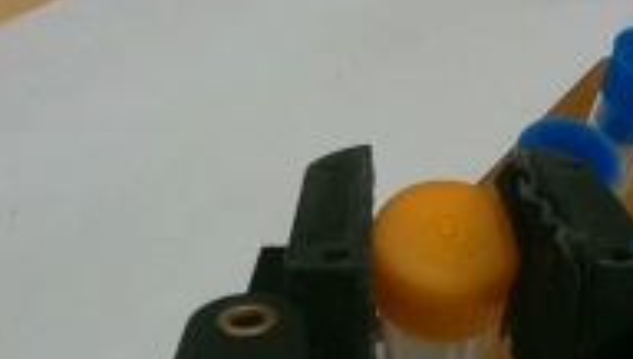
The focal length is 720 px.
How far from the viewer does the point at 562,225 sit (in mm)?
77

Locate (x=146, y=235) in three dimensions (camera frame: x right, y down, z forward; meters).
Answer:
(-0.060, 0.020, 0.262)

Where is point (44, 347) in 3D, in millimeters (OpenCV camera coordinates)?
(-85, 53, 233)

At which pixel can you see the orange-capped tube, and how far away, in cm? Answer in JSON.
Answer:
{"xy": [440, 265], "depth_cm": 8.2}

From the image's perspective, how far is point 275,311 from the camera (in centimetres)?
7.3

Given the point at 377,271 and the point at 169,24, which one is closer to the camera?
the point at 377,271

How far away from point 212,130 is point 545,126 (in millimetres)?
216

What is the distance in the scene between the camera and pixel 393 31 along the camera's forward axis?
0.341 m

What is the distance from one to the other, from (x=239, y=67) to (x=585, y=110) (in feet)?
0.620

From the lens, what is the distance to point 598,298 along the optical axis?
0.228ft

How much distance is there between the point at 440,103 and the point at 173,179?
0.376ft

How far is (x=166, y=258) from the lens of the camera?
0.255 metres

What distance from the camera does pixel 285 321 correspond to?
0.233ft

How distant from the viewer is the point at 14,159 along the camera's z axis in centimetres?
29.2

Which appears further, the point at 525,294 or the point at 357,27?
the point at 357,27

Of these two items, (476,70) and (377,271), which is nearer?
(377,271)

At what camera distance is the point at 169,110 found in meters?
0.309

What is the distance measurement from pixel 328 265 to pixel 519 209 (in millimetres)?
28
